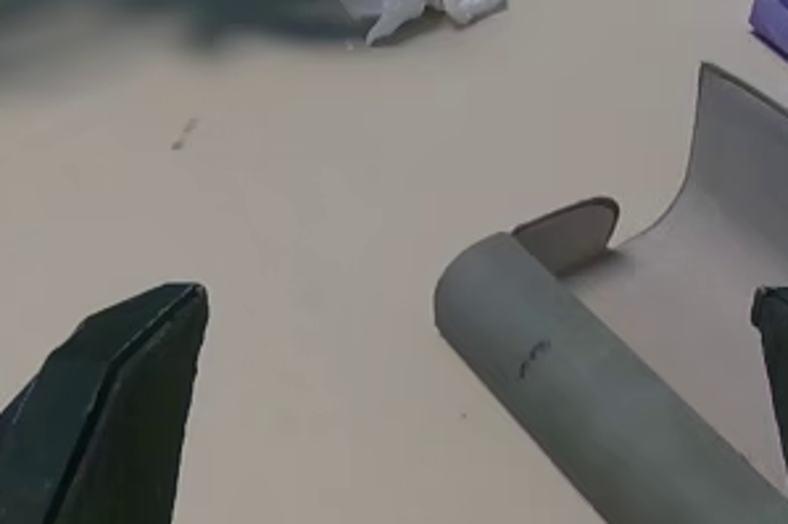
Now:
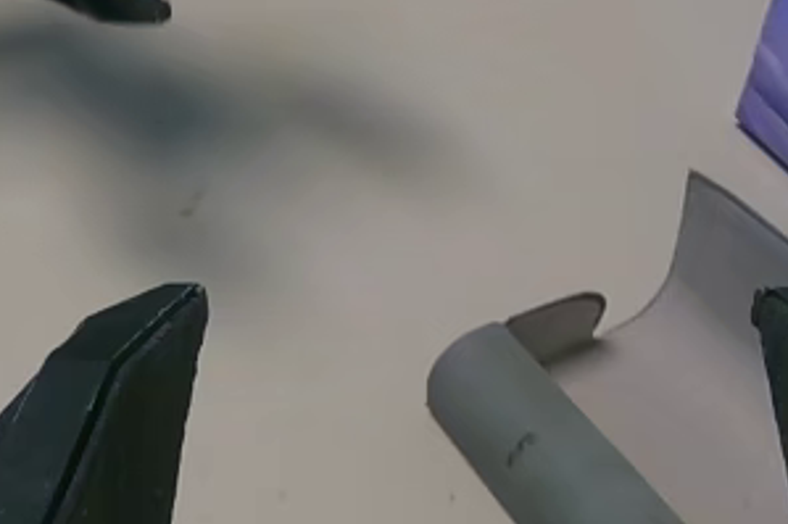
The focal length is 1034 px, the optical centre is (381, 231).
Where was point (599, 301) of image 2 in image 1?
[612, 208]
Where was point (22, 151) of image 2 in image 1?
[11, 93]
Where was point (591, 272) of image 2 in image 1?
[604, 184]
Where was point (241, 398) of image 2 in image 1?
[242, 326]
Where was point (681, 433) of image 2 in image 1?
[704, 339]
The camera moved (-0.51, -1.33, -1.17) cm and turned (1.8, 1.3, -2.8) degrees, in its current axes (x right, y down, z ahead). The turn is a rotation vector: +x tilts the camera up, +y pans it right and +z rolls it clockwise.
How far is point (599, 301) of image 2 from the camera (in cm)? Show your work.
Same point in image 1: (612, 208)
Lens distortion: small
Corrected for the turn = (612, 208) rotated by (-1.8, -1.3, 2.8) degrees = (588, 251)
Shift in y = 251 - 301 = -50 px
Pixels from centre = 251 - 231 = 20 px
Depth = (focal length * move down - pixels from centre * move ahead) / shift = (1034 * (-1.33) - 20 * (-1.17)) / (-50) = (-1375.22 - (-23.4)) / (-50) = -1351.82 / (-50) = 27.0 cm
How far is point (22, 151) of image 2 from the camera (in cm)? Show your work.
Same point in image 1: (11, 93)
Lens distortion: small
Corrected for the turn = (11, 93) rotated by (-1.8, -1.3, 2.8) degrees = (-8, 106)
Shift in y = 106 - 151 = -45 px
Pixels from centre = 106 - 231 = -125 px
Depth = (focal length * move down - pixels from centre * move ahead) / shift = (1034 * (-1.33) - (-125) * (-1.17)) / (-45) = (-1375.22 - 146.25) / (-45) = -1521.47 / (-45) = 33.8 cm
